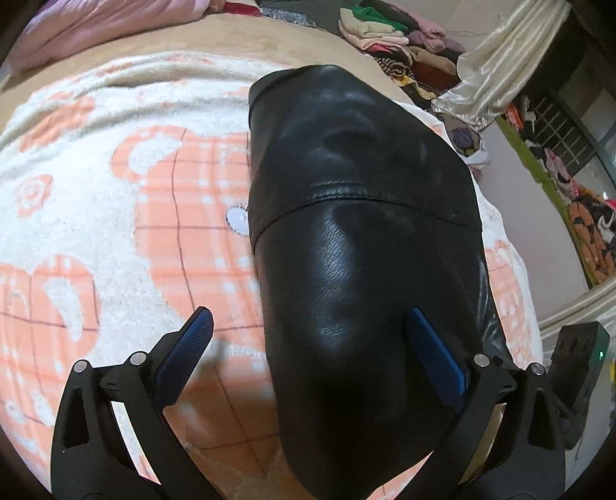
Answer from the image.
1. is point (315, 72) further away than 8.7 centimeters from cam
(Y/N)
Y
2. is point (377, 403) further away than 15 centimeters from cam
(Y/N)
N
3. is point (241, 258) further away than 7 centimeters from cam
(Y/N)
Y
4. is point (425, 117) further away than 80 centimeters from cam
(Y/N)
N
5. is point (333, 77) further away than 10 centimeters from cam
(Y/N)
Y
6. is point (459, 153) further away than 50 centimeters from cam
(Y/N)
Y
